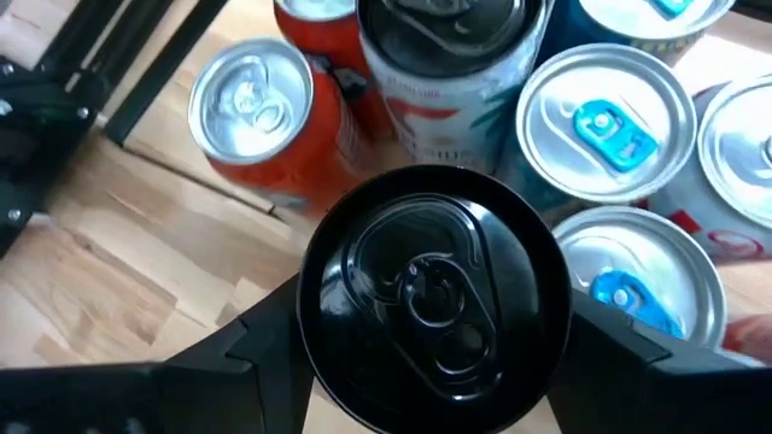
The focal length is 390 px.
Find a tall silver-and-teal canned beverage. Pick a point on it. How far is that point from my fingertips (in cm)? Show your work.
Where the fingertips would meet: pixel (431, 283), depth: about 10.9 cm
Tall silver-and-teal canned beverage: pixel (604, 116), depth: about 12.0 cm
Forward = object depth - fingertip depth = 12.0 - 10.9 = 1.1 cm
Right of the fingertips: about 5.5 cm
Down from the fingertips: about -5.0 cm
Distance = sqrt(forward^2 + right^2 + down^2) = sqrt(1.1^2 + 5.5^2 + (-5.0)^2) = 7.5 cm
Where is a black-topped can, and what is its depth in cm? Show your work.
Location: (436, 288)
Opposite edges: (298, 297), (569, 301)
Span in the image = sqrt((569 - 298)^2 + (301 - 297)^2) = 271 px
Real span: about 5.6 cm
Depth = focal length * real span / span in the image = 390 * 5.6 / 271 = 8.1 cm
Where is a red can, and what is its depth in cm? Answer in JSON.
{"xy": [317, 23], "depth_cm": 16.0}
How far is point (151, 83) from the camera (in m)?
0.149
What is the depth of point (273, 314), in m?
0.075
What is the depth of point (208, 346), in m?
0.063
